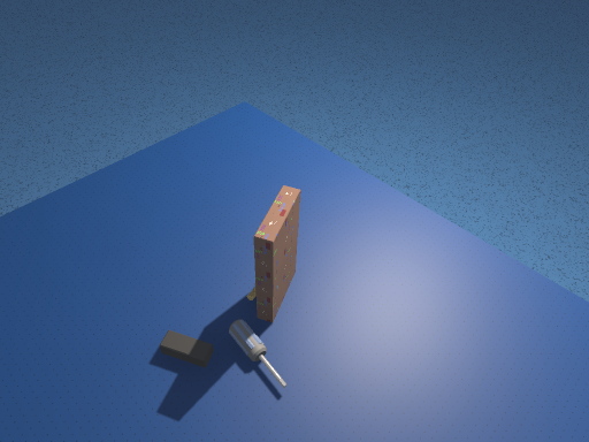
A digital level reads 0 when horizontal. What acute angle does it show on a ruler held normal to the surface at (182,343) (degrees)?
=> 90 degrees
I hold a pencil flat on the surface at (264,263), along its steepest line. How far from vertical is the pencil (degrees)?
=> 0 degrees
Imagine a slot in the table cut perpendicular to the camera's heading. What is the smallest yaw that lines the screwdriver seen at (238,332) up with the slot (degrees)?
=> 50 degrees
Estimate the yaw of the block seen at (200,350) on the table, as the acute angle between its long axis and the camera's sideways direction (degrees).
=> 18 degrees
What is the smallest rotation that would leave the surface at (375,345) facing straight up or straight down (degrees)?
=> 0 degrees
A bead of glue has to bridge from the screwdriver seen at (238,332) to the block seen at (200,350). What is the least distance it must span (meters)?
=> 0.027 m
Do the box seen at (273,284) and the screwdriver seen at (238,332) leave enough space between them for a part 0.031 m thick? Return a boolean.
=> False
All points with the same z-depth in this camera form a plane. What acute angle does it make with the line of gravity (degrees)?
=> 46 degrees
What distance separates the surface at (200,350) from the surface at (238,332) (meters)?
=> 0.051 m
